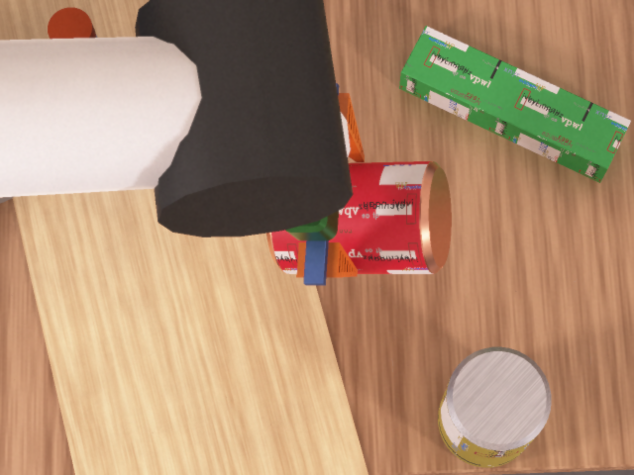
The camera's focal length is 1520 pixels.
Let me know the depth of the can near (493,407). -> I'd say 106.8 cm.
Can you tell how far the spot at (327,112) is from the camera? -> About 77.6 cm.
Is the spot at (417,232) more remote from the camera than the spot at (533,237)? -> nope
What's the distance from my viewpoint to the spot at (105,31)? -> The spot at (105,31) sits about 126.4 cm away.
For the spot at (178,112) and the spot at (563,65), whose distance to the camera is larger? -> the spot at (563,65)
